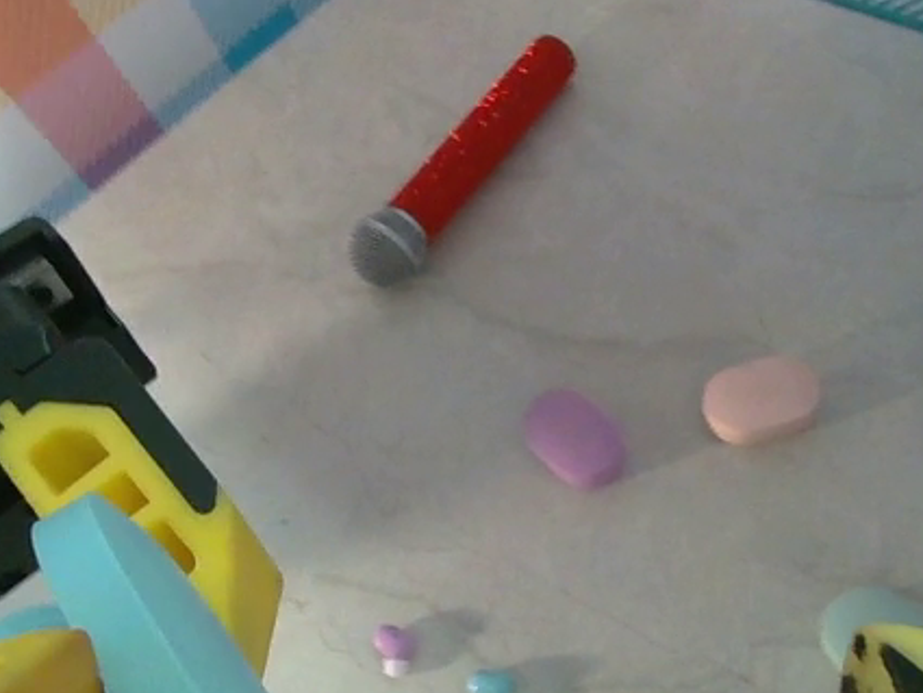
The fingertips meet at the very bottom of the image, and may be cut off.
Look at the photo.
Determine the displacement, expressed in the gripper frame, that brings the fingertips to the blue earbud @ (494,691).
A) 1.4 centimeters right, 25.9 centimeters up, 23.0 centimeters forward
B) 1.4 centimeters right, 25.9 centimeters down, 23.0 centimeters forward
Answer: B) 1.4 centimeters right, 25.9 centimeters down, 23.0 centimeters forward
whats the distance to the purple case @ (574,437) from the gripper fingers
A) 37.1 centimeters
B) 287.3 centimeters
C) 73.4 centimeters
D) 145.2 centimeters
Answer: A) 37.1 centimeters
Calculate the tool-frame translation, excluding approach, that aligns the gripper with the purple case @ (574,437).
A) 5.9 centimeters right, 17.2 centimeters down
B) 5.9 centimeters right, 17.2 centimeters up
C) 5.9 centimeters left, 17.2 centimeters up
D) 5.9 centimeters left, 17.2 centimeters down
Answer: A) 5.9 centimeters right, 17.2 centimeters down
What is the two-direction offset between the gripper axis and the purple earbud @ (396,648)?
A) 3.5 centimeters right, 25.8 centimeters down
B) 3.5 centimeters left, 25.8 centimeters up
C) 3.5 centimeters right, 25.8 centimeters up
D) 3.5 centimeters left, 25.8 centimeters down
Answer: D) 3.5 centimeters left, 25.8 centimeters down
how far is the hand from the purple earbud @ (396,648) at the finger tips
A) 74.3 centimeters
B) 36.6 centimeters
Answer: B) 36.6 centimeters
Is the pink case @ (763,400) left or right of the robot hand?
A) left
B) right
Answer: B) right
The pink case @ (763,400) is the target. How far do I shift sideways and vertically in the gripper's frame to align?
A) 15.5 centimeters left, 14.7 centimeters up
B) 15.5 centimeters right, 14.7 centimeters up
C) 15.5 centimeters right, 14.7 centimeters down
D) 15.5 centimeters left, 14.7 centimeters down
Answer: C) 15.5 centimeters right, 14.7 centimeters down
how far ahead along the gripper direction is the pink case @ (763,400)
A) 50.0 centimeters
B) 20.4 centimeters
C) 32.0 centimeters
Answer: C) 32.0 centimeters
